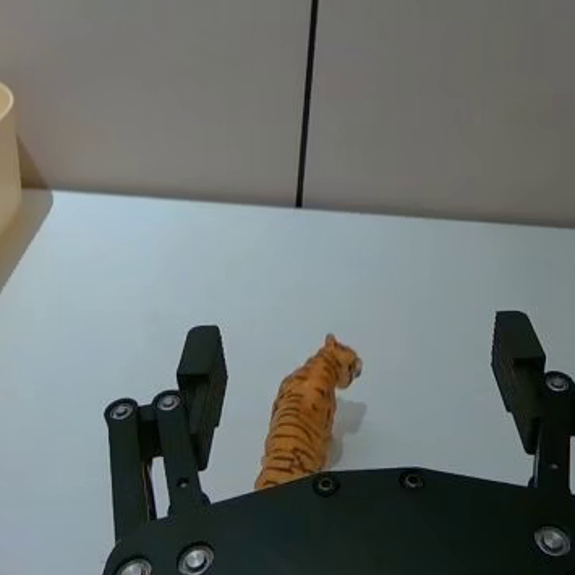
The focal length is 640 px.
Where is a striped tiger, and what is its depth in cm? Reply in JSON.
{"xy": [306, 417], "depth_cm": 24.6}
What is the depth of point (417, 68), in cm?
41.2
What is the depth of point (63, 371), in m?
0.32
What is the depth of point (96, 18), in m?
0.39
